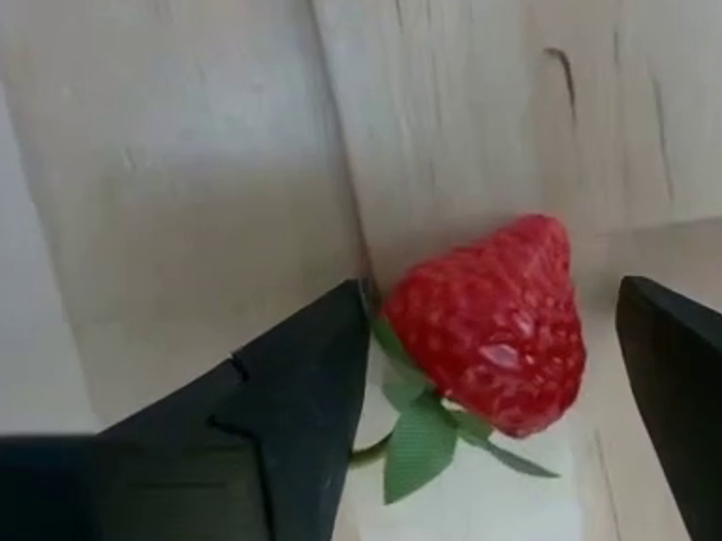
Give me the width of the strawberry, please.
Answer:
2.7 centimeters
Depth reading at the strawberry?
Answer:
9.4 centimeters
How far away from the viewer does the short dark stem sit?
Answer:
11.5 centimeters
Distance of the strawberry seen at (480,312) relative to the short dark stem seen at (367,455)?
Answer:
4.2 centimeters
